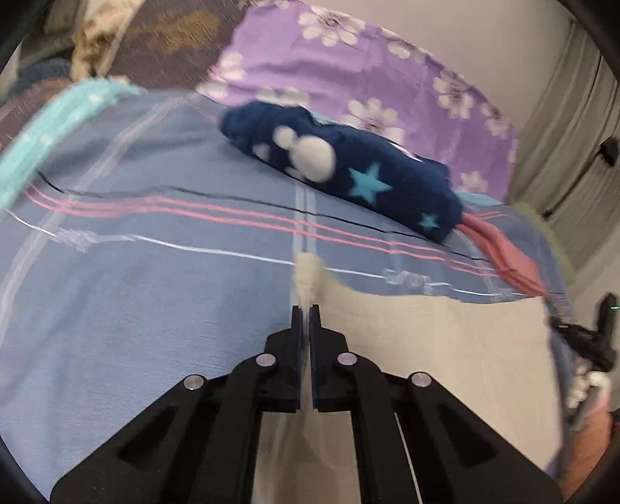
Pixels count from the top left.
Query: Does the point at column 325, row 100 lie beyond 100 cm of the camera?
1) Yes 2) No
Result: 2) No
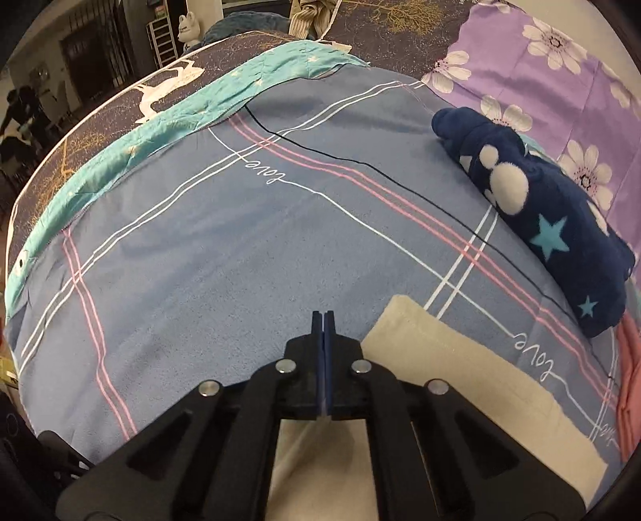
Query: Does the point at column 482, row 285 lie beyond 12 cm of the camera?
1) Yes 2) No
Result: 1) Yes
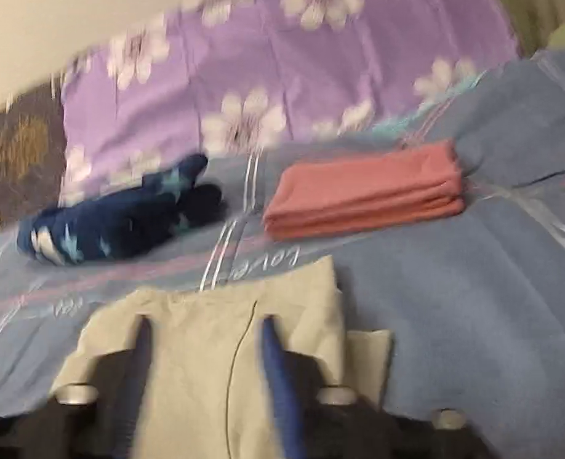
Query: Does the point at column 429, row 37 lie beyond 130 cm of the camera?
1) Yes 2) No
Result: 2) No
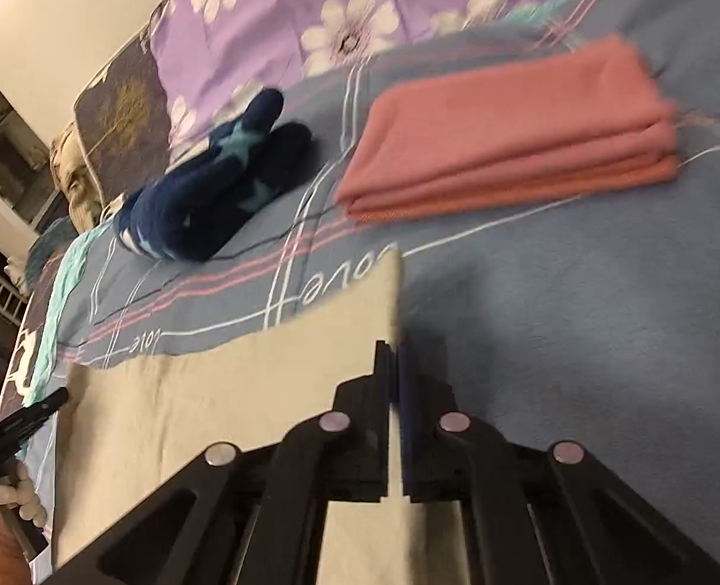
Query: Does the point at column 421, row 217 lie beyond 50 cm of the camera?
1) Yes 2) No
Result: 2) No
